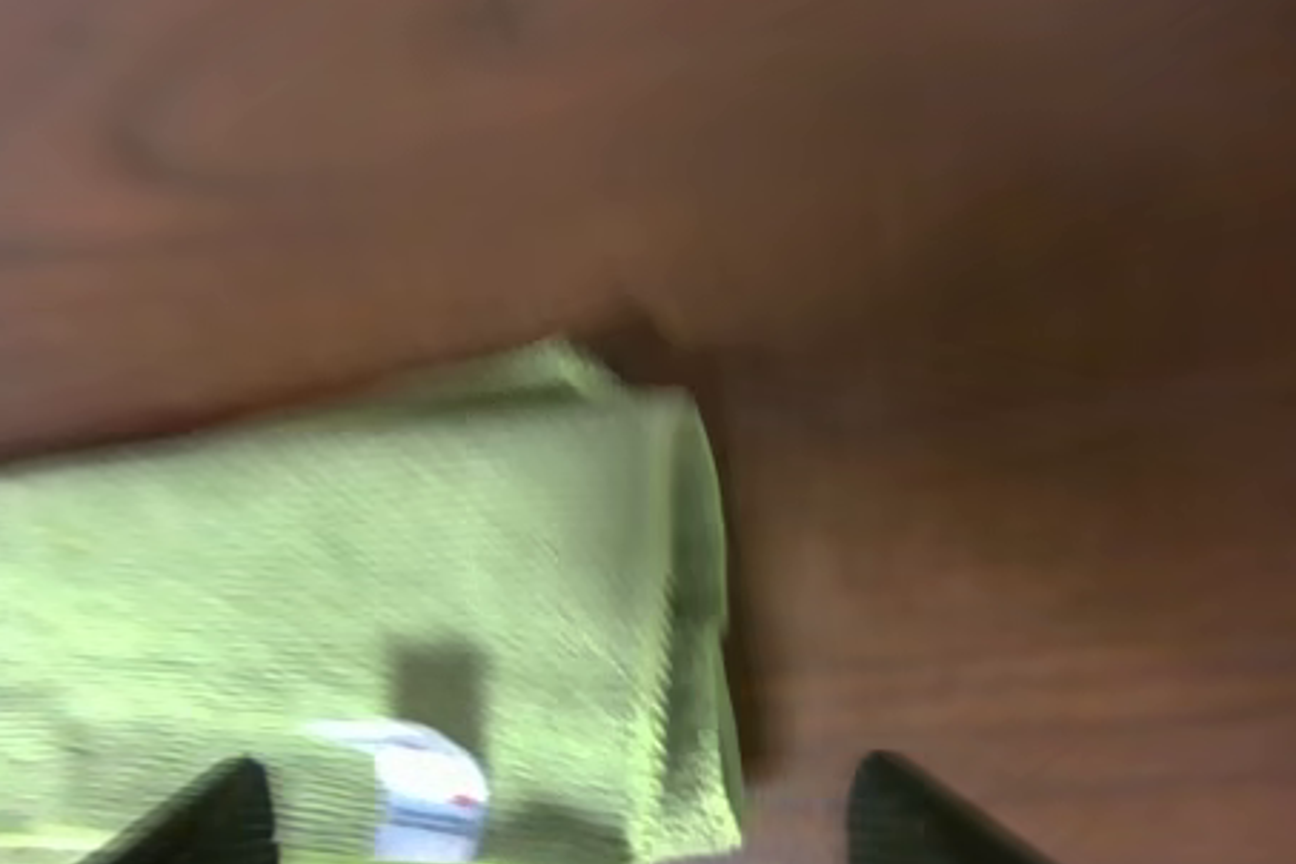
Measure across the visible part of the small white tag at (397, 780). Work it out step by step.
Actual size ≈ 2.9 cm
Edge pixels: (397, 722), (397, 862)
Size in pixels = 862 - 722 = 140 px
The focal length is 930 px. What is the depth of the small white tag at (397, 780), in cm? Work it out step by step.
Depth = focal length · actual size / size in pixels = 930 · 2.9 / 140 = 19.3 cm
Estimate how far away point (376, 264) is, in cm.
23.0
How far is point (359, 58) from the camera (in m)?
0.24
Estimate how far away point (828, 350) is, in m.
0.19
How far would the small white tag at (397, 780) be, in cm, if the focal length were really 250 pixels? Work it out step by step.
Depth = focal length · actual size / size in pixels = 250 · 2.9 / 140 = 5.2 cm
